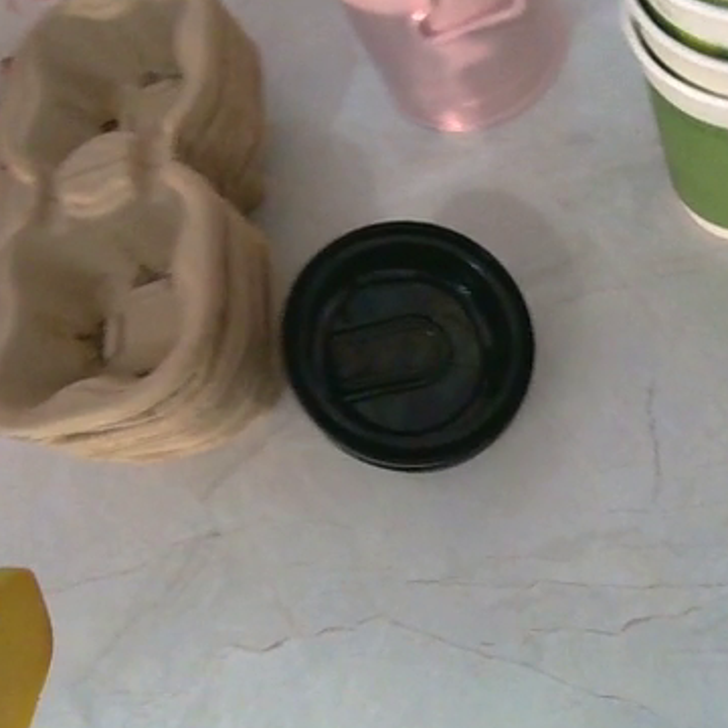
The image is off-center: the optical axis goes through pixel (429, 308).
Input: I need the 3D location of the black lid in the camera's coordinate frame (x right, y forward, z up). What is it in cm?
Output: (-0.9, 30.1, -0.7)
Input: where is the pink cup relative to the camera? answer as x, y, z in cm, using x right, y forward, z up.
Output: (0.9, 30.7, 11.5)
